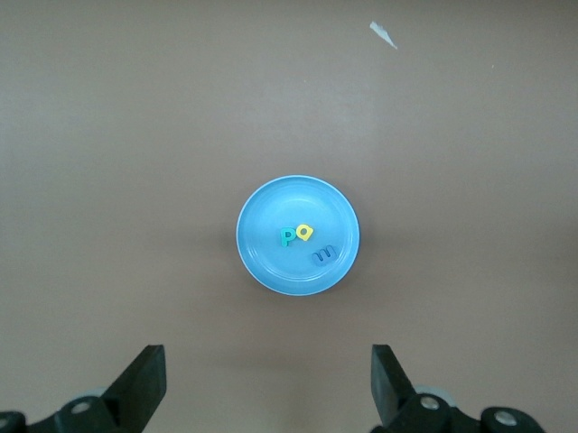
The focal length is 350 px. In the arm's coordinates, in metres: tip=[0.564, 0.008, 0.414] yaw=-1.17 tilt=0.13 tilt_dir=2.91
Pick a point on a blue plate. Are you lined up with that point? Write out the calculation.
Blue plate: pixel (298, 225)
Going straight down, the gripper lands at: (304, 209)
Gap right in the picture ≈ -0.010 m
Gap up in the picture ≈ -0.026 m
Picture right, in the arm's axes = (cos(yaw), sin(yaw)) = (cos(-1.17), sin(-1.17)) = (0.390, -0.921)
Picture up, in the arm's axes = (-sin(yaw), cos(yaw)) = (0.921, 0.390)
Move = gap right × picture right + gap up × picture up = -0.010 × (0.390, -0.921) + (-0.026) × (0.921, 0.390) = (-0.028, -0.001) m
Target = tip + move = (0.564, 0.008) + (-0.028, -0.001) = (0.536, 0.007) m
Distance to move = √((-0.028)² + (-0.001)²) = 0.028 m
Lined up (within 0.02 m)? 0.028 ≥ 0.02, so no
